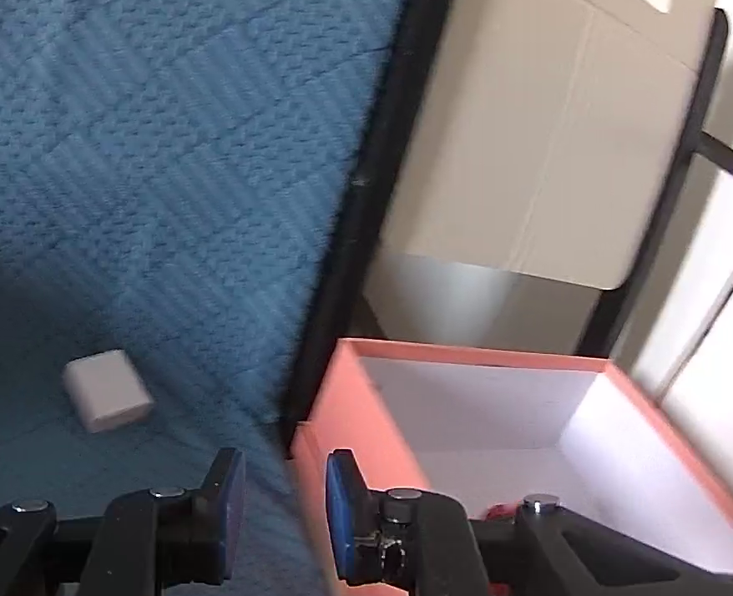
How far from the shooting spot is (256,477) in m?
0.459

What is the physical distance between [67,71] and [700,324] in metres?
0.669

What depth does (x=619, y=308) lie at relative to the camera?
2.034 ft

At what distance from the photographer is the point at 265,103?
1.353 ft

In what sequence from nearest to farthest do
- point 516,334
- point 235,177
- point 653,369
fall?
point 235,177, point 653,369, point 516,334

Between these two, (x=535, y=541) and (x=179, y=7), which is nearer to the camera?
(x=535, y=541)

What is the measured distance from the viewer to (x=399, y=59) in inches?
16.06

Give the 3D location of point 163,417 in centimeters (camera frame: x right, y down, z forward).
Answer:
(-16.0, 9.5, 47.3)

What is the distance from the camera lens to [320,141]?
432 mm

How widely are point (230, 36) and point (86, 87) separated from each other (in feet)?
0.334

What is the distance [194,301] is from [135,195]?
0.098 meters

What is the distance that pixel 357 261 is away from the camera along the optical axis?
0.457 meters

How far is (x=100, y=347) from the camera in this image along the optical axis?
47.0cm

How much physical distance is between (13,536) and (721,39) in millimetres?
671

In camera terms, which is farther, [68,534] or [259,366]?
[259,366]

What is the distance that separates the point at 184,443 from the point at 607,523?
1.364 ft

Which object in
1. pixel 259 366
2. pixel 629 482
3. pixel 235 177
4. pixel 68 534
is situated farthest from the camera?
pixel 629 482

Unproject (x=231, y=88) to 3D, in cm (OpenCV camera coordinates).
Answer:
(-8.9, -14.3, 40.2)

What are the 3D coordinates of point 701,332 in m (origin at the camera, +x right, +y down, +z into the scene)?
(0.387, 0.036, 0.645)

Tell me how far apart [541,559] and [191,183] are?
0.391 m

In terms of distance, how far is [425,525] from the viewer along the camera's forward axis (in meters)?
0.092

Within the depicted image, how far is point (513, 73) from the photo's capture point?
0.444m
